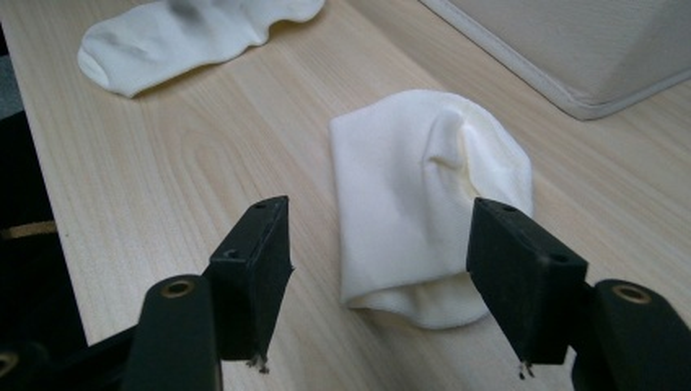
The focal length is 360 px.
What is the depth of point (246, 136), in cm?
17.9
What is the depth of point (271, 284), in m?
0.081
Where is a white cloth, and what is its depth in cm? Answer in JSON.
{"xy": [426, 150], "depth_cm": 13.1}
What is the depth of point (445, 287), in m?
0.127
